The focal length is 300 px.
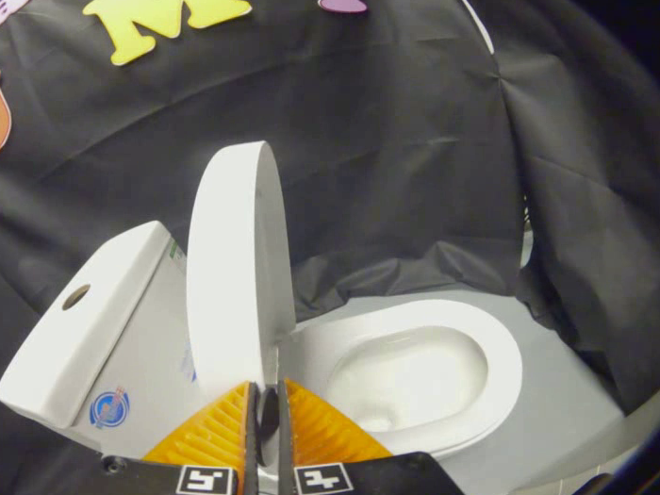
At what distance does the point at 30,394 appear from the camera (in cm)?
12.2

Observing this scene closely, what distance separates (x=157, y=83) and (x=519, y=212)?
4.070ft

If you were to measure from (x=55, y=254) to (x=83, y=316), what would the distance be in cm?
80.0

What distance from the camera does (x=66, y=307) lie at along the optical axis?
10.12 inches

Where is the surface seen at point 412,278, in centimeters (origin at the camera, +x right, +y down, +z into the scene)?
(33.5, 13.7, 118.4)

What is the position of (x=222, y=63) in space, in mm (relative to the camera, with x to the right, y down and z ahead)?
(-236, -545, 599)

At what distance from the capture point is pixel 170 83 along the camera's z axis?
583 millimetres

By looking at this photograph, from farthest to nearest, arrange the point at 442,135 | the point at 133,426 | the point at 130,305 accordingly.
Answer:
1. the point at 442,135
2. the point at 130,305
3. the point at 133,426

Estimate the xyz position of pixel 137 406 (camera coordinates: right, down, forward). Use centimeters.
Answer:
(-19.0, 19.0, 22.3)

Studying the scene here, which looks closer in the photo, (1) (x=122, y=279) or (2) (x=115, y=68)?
(1) (x=122, y=279)

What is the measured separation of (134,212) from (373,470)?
93.1 centimetres

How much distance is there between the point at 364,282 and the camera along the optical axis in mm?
1183

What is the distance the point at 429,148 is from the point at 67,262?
4.197 feet

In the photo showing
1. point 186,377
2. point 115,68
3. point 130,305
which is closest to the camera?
point 130,305

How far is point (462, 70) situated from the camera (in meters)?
0.680

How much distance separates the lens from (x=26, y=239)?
61.0cm

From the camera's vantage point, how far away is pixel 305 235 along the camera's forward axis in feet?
3.328

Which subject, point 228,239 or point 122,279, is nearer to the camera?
point 228,239

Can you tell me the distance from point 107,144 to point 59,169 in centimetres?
18.2

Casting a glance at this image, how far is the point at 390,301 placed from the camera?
3.748ft

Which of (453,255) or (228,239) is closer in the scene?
(228,239)

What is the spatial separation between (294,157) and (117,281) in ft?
2.202

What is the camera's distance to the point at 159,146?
2.220 feet
